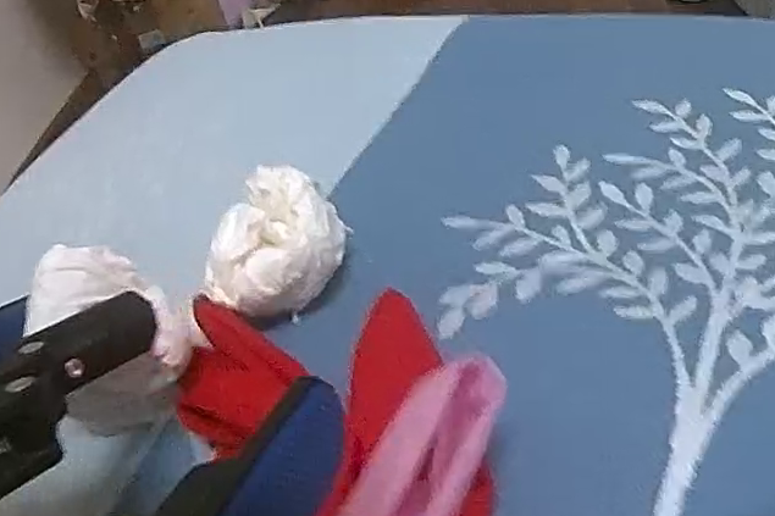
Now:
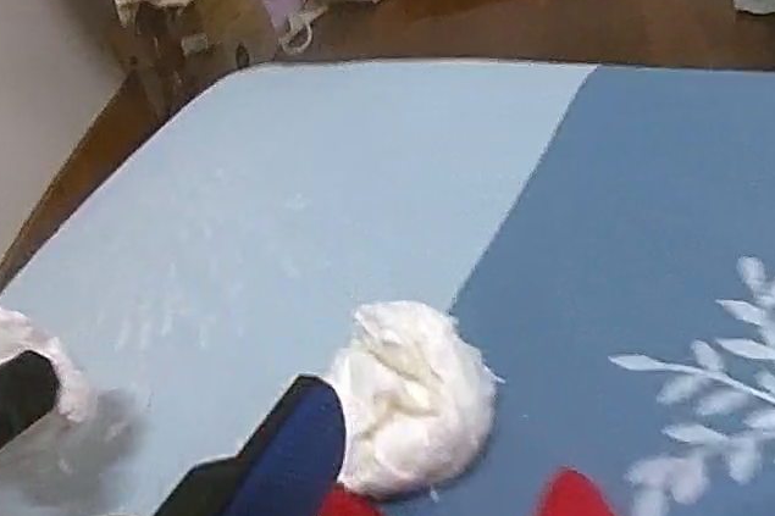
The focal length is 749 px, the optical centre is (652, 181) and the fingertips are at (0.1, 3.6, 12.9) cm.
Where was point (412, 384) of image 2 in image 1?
[277, 223]
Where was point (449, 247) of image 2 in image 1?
[334, 149]
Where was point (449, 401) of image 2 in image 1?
[302, 231]
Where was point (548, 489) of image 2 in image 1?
[374, 305]
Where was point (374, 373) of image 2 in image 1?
[249, 213]
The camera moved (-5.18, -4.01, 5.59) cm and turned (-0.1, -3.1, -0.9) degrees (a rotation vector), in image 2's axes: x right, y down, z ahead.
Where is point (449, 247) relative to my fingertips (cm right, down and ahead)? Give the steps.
In image 1: (334, 149)
Lens distortion: noticeable, but triangulation still works here
Corrected for the turn = (334, 149) rotated by (0.1, 3.1, 0.9) degrees = (381, 144)
Shift in y = 144 − 247 = -103 px
Pixels from centre = 144 − 181 = -37 px
Depth = (focal length × move down − pixels from centre × move ahead) ÷ shift = (749 × (-4.01) − (-37) × 5.59) ÷ (-103) = (-3003.49 − (-206.83)) ÷ (-103) = -2796.66 ÷ (-103) = 27.2 cm
Right of the camera ≈ -7.5 cm
Down from the camera ≈ 2.5 cm
Offset = (right, down, depth) − fingertips = (-7.5, 2.5, 27.2) − (0.1, 3.6, 12.9) = (-7.6, -1.1, 14.3) cm
Between the fingers? no
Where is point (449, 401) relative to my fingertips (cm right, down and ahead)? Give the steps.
In image 1: (302, 231)
Lens distortion: noticeable, but triangulation still works here
Corrected for the turn = (302, 231) rotated by (0.1, 3.1, 0.9) degrees = (350, 223)
Shift in y = 223 − 401 = -178 px
Pixels from centre = 223 − 181 = 42 px
Depth = (focal length × move down − pixels from centre × move ahead) ÷ shift = (749 × (-4.01) − 42 × 5.59) ÷ (-178) = (-3003.49 − 234.78) ÷ (-178) = -3238.27 ÷ (-178) = 18.2 cm
Right of the camera ≈ -5.2 cm
Down from the camera ≈ 5.7 cm
Offset = (right, down, depth) − fingertips = (-5.2, 5.7, 18.2) − (0.1, 3.6, 12.9) = (-5.3, 2.1, 5.3) cm
Between the fingers? no
